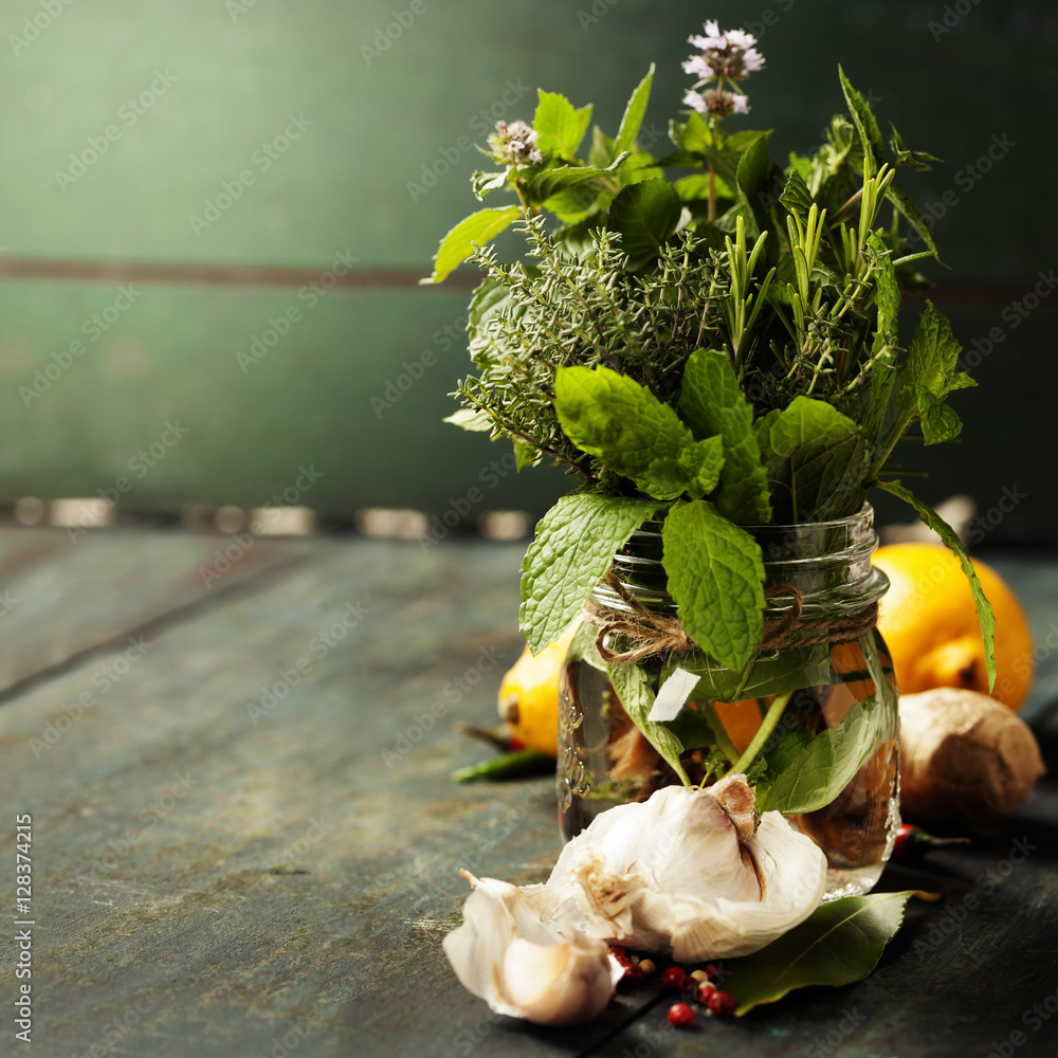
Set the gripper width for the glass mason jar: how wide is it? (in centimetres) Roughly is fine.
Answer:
8 cm
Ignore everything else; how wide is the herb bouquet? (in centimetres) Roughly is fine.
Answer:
11 cm
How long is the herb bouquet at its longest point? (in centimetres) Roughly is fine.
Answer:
19 cm
